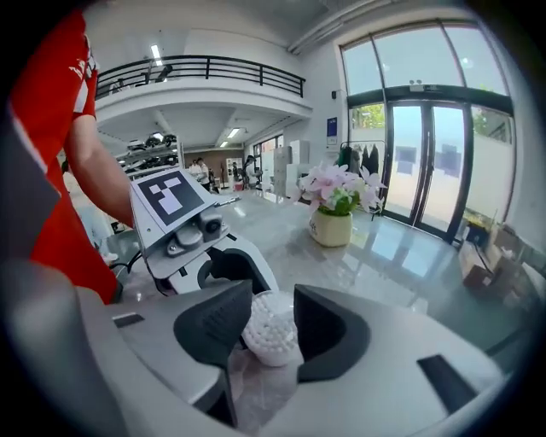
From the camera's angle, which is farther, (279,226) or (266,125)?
(266,125)

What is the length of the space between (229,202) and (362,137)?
2968 mm

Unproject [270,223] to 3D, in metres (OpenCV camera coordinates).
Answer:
(-0.011, 0.022, 0.424)

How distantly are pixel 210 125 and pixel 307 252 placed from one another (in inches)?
187.88

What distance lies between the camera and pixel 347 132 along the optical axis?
2273mm

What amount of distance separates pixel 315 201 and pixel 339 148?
2.893 meters

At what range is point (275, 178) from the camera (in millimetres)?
4186

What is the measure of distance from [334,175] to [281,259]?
0.199m

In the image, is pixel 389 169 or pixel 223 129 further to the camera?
pixel 223 129

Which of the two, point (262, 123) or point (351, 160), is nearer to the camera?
point (351, 160)

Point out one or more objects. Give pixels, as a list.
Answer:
- packed swab heads (269, 340)

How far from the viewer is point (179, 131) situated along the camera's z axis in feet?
10.343

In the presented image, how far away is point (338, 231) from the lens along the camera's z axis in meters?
0.267

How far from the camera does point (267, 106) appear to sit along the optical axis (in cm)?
229.0

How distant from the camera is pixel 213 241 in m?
0.128

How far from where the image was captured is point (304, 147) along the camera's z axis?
3129 millimetres

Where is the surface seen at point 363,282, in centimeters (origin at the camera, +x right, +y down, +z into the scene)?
(15.5, 11.2, 17.8)

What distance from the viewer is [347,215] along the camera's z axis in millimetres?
266
